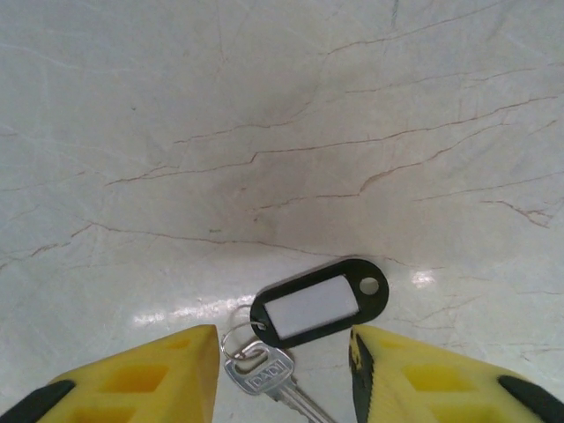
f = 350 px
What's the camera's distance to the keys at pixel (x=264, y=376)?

13.1 cm

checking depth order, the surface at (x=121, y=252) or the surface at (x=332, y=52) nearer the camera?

the surface at (x=332, y=52)

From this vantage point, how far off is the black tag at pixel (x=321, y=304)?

12.0 cm

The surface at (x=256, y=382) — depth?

13.2 cm

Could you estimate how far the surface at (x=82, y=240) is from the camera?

12.0 cm

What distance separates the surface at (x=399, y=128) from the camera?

10.1 cm

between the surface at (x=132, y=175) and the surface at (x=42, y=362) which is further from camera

the surface at (x=42, y=362)

